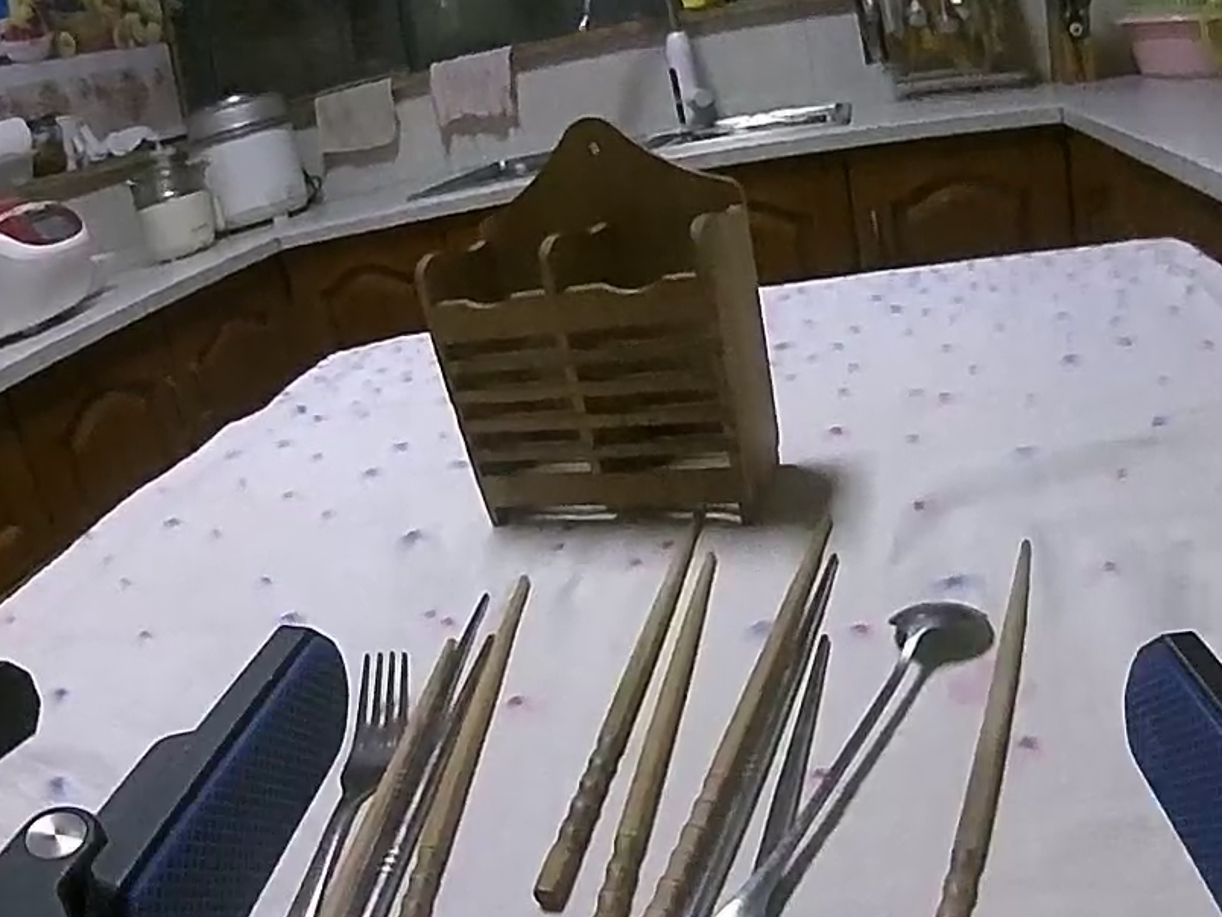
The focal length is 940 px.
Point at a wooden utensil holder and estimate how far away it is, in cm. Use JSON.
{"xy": [598, 326], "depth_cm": 40.4}
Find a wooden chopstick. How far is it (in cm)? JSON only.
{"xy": [555, 881], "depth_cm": 22.7}
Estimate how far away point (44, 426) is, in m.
1.029
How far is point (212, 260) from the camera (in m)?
1.494
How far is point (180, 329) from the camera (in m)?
1.340
